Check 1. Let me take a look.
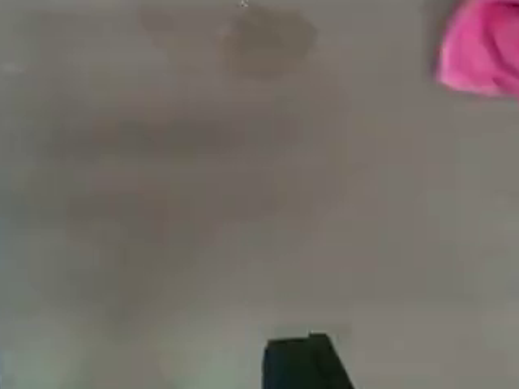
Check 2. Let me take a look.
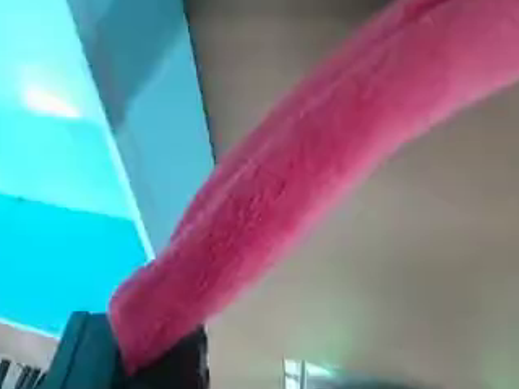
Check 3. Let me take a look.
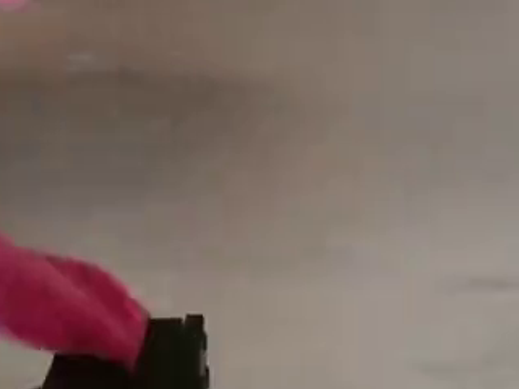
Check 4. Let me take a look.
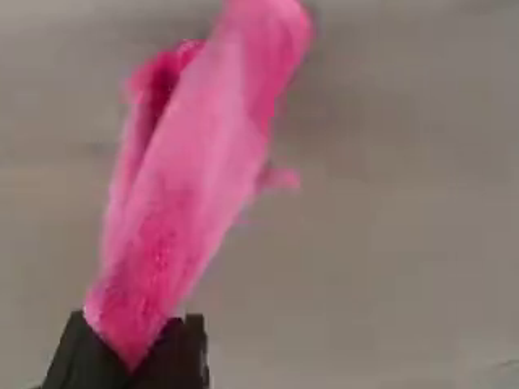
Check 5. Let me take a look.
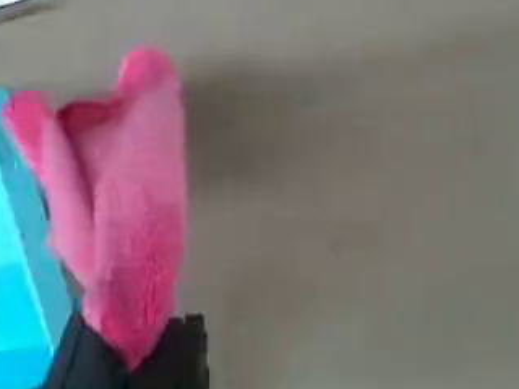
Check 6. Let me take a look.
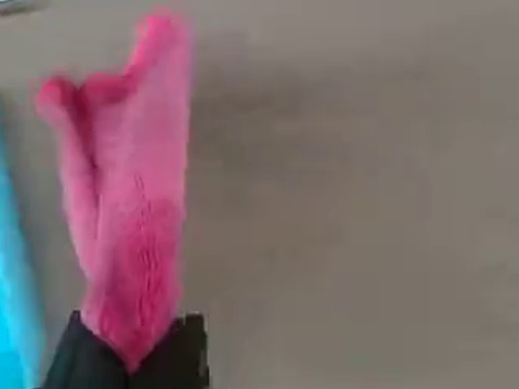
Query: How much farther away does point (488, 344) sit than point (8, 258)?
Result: 19.4 centimeters
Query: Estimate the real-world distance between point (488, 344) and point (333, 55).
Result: 39.3 centimeters
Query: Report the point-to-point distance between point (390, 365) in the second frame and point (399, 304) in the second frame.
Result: 9.9 centimeters
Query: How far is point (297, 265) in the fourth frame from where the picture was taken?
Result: 54.4 centimeters
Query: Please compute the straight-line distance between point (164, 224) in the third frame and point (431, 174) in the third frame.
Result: 11.8 centimeters
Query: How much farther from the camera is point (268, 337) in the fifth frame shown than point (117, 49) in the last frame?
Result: 12.2 centimeters
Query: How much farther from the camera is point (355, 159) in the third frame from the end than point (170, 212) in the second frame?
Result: 19.8 centimeters
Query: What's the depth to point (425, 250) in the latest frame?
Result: 72.5 centimeters
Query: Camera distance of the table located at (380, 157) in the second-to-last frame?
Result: 64.9 centimeters
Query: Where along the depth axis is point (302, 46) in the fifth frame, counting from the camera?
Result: 60.5 centimeters
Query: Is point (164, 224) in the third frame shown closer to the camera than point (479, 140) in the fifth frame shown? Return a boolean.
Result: true
